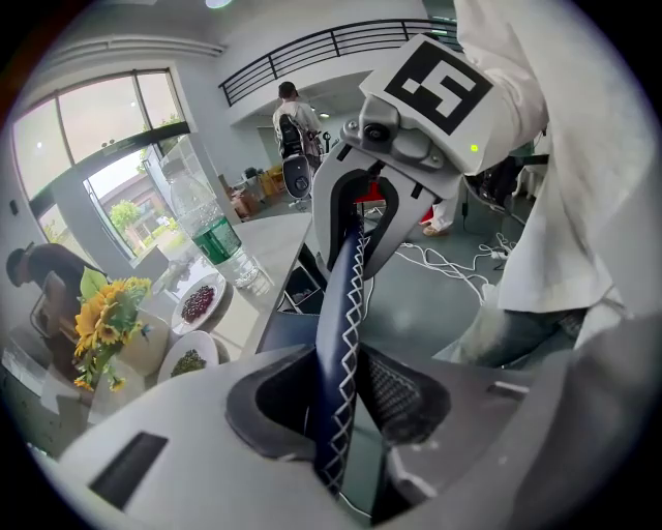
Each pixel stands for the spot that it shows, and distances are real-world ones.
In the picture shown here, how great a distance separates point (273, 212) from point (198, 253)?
8.940ft

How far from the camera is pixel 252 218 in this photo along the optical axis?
3028mm

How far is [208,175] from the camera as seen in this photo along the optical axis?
6.389 feet

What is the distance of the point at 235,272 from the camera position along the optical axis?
23.9 centimetres

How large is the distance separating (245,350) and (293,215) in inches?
15.36

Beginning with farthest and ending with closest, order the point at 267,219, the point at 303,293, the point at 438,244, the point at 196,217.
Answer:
1. the point at 438,244
2. the point at 303,293
3. the point at 267,219
4. the point at 196,217

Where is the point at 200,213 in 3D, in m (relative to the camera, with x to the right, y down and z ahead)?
(-0.189, -0.072, 0.175)

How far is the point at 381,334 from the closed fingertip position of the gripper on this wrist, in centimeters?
87.2

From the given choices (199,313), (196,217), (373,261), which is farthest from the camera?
(199,313)

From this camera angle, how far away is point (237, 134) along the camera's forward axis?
311.1cm

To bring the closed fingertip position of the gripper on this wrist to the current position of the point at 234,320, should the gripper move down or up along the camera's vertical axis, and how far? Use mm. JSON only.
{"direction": "down", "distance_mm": 33}

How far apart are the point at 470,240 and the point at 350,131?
1.657 m

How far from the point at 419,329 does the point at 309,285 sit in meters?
0.709

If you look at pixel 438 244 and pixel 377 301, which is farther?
pixel 438 244

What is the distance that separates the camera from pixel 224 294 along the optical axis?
26.2 cm

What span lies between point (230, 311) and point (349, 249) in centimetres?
23.0

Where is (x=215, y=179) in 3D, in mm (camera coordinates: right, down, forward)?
(-2011, -1457, 2095)

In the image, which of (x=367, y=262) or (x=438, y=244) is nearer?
(x=367, y=262)

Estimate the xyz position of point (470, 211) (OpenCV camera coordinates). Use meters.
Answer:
(1.622, -0.633, 1.455)

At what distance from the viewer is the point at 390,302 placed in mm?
987

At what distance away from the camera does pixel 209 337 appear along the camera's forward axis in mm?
181

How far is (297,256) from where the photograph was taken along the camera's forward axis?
0.304 meters

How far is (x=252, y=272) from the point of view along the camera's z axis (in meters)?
0.267

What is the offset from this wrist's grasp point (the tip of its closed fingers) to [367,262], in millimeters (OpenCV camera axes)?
(21, -55, 21)

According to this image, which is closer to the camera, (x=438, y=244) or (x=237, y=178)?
(x=438, y=244)

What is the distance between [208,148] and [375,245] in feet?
15.010

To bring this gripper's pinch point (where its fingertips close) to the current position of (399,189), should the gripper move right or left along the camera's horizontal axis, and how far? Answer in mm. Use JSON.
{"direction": "right", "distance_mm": 43}
